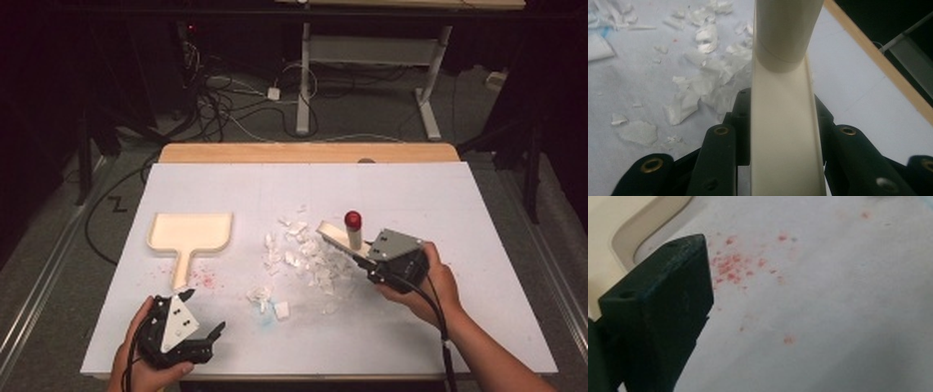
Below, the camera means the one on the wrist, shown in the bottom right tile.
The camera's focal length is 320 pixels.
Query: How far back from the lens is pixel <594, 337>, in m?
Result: 0.072 m
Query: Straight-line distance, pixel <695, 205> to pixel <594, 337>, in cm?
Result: 15.6 cm
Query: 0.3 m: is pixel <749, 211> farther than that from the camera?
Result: No
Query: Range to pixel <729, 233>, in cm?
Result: 18.8 cm
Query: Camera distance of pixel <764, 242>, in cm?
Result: 17.4 cm
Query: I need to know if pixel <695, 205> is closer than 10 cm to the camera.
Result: No
